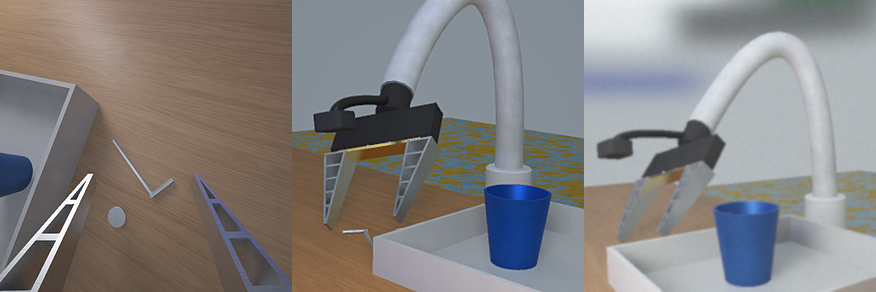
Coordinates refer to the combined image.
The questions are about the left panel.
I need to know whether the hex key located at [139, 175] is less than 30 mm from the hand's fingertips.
Yes
